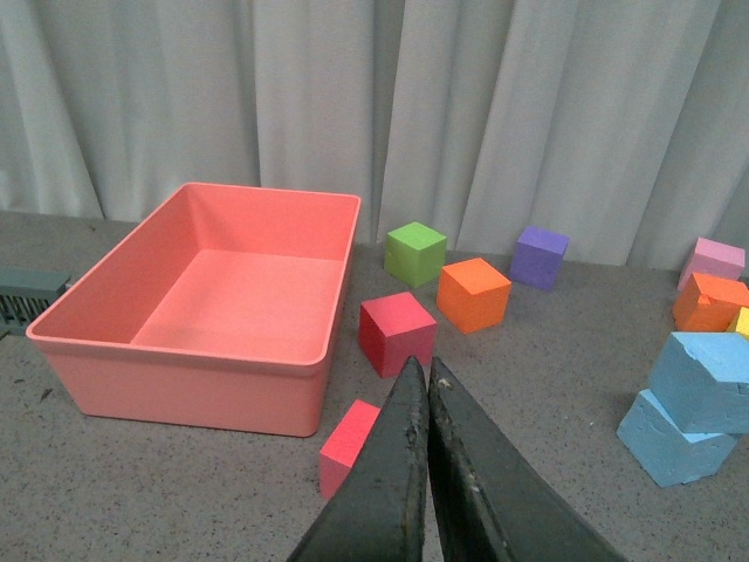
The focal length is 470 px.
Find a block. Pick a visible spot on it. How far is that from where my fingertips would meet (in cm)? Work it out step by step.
Where the fingertips would meet: at (420, 372), depth ≈ 10.2 cm
Block: at (474, 292), depth ≈ 52.9 cm
Ahead = object depth - fingertip depth = 52.9 - 10.2 = 42.7 cm
Right of the fingertips ≈ 10.4 cm
Down from the fingertips ≈ -1.3 cm
Distance = sqrt(ahead^2 + right^2 + down^2) = sqrt(42.7^2 + 10.4^2 + (-1.3)^2) = 44.0 cm
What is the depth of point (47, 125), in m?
0.669
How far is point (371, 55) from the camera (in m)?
0.608
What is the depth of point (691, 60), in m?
0.565
